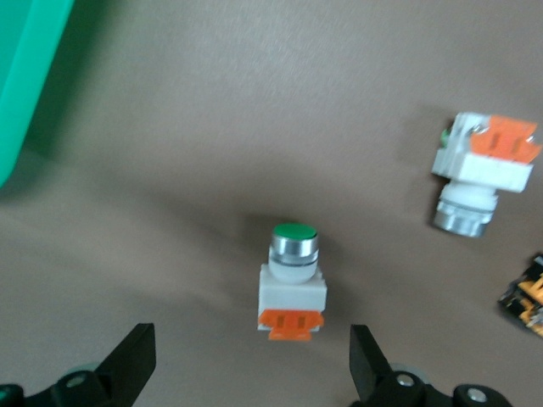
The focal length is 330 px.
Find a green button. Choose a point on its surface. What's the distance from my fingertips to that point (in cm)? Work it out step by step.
Where the fingertips would meet: at (253, 331), depth ≈ 16.4 cm
Green button: at (291, 231), depth ≈ 18.7 cm
Forward = object depth - fingertip depth = 18.7 - 16.4 = 2.3 cm
Right of the fingertips ≈ 2.0 cm
Down from the fingertips ≈ -4.9 cm
Straight-line distance = sqrt(forward^2 + right^2 + down^2) = sqrt(2.3^2 + 2.0^2 + (-4.9)^2) = 5.8 cm
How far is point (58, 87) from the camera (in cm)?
17.2
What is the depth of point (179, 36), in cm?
16.9
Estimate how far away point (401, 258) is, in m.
0.207
